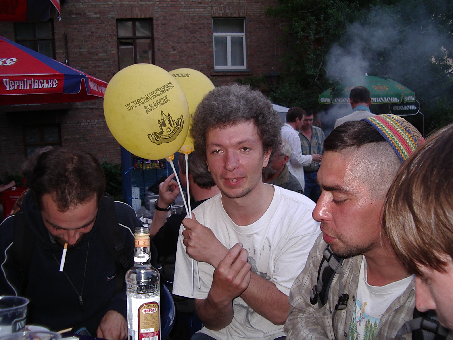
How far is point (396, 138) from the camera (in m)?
0.841
